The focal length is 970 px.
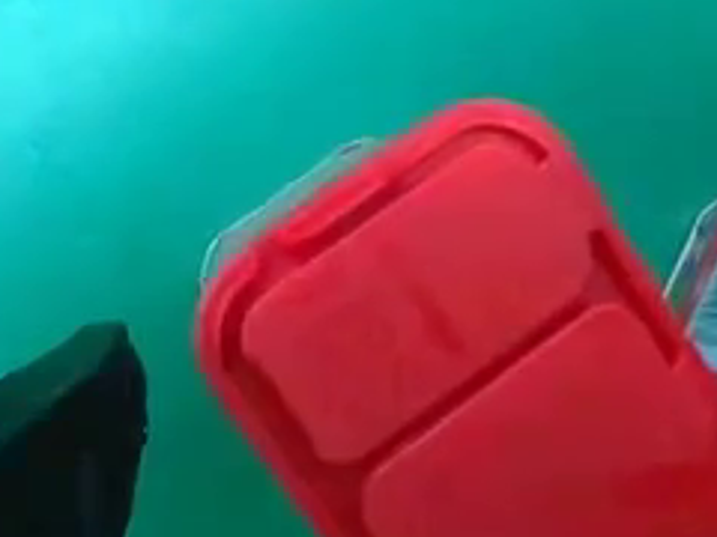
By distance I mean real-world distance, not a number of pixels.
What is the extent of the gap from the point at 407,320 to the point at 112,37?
0.098 m

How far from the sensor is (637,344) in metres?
0.109

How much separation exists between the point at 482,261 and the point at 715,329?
0.083m

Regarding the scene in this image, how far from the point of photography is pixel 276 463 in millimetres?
106

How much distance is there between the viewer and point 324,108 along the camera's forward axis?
0.183 metres

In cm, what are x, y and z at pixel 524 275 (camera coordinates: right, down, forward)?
(1.9, 0.1, 10.7)

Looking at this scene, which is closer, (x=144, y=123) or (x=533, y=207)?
(x=533, y=207)

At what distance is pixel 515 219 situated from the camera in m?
0.106

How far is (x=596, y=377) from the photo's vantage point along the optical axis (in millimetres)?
109

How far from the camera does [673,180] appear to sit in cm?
19.6

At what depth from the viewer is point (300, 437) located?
10.5 centimetres

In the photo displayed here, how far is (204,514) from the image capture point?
0.186m

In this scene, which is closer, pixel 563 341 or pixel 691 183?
pixel 563 341

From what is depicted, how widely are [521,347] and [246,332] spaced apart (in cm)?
3.0

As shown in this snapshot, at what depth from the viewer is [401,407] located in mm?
106

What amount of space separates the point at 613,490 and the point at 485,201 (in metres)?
0.036

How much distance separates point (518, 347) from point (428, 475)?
0.017 metres

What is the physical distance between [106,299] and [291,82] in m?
0.052

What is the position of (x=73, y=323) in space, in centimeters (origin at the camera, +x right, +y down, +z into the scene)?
(-5.1, 1.0, 17.9)

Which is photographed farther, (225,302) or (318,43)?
(318,43)

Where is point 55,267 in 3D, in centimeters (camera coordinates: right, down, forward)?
(-5.4, -0.1, 17.8)
